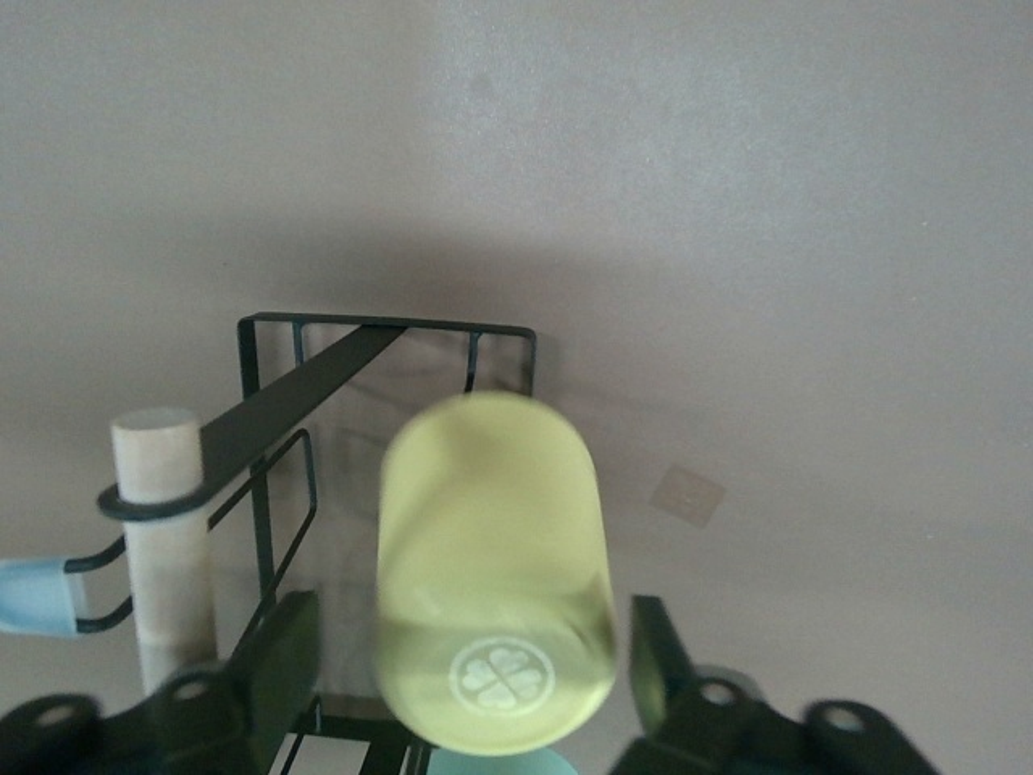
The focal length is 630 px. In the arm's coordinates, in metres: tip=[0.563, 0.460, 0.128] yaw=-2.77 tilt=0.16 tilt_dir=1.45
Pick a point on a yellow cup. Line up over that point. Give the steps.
Yellow cup: pixel (493, 588)
Spot straight below the gripper: (479, 617)
Error right in the image ≈ 0.005 m
Error up in the image ≈ 0.016 m
Image right, in the arm's axes = (cos(yaw), sin(yaw)) = (cos(-2.77), sin(-2.77)) = (-0.932, -0.363)
Image up, in the arm's axes = (-sin(yaw), cos(yaw)) = (0.363, -0.932)
Move = error right · image right + error up · image up = 0.005 · (-0.932, -0.363) + 0.016 · (0.363, -0.932) = (0.001, -0.017) m
Target = tip + move = (0.563, 0.460) + (0.001, -0.017) = (0.564, 0.443) m
Distance to move = √(0.001² + (-0.017)²) = 0.017 m
Lined up already (within 0.02 m)? 0.017 < 0.02, so yes
